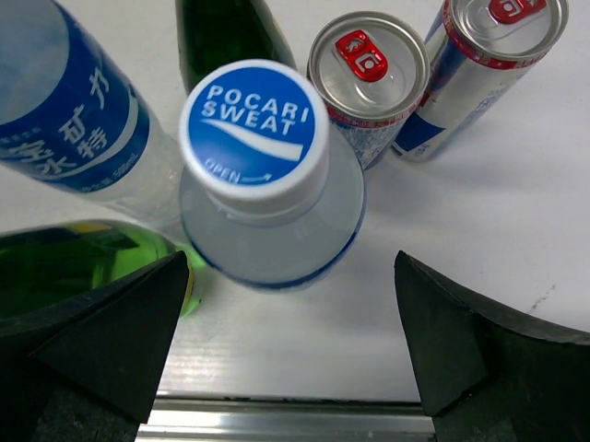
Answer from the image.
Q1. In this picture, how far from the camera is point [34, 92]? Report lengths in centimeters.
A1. It's 11.8 cm away.

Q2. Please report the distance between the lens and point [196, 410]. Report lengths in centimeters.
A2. Around 25.2 cm.

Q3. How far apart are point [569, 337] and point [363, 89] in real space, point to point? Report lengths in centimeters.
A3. Estimated: 11.8 cm.

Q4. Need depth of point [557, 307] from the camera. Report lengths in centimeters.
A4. It's roughly 26.4 cm from the lens.

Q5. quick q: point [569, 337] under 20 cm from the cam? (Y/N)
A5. Y

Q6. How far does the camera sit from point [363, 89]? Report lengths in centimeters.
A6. The camera is 15.3 cm from point [363, 89].

